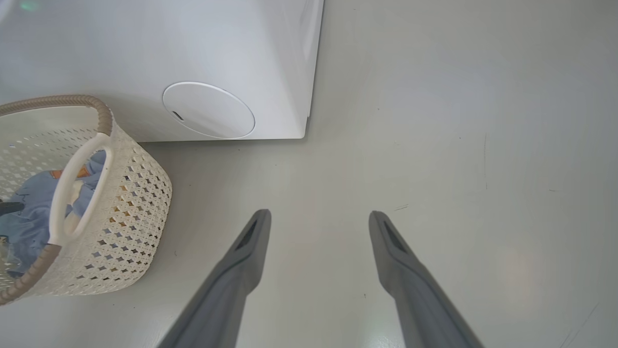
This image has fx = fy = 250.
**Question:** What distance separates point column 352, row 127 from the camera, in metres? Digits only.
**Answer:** 0.358

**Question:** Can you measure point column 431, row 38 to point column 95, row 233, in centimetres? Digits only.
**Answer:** 51.4

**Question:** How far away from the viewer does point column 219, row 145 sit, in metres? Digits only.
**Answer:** 0.385

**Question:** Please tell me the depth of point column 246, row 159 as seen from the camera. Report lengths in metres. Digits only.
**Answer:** 0.366

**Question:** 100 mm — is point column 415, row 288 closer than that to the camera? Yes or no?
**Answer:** Yes

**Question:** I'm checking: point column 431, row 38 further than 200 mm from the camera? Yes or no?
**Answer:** Yes

